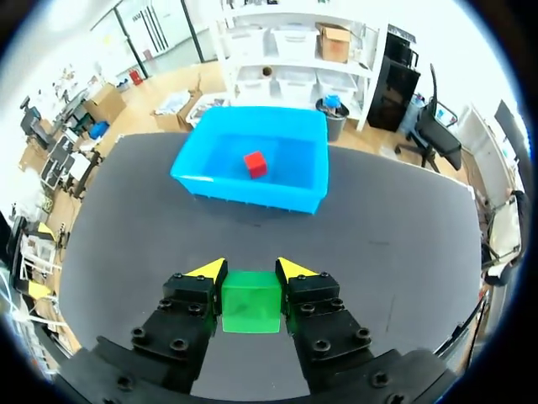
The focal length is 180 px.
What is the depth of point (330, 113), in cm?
109.0
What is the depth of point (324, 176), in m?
0.209
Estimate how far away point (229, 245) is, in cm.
25.6
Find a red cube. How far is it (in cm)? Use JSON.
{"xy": [255, 160], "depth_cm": 28.3}
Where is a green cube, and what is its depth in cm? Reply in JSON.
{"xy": [250, 294], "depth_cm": 8.7}
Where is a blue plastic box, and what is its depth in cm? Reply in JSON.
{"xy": [288, 135], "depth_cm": 33.0}
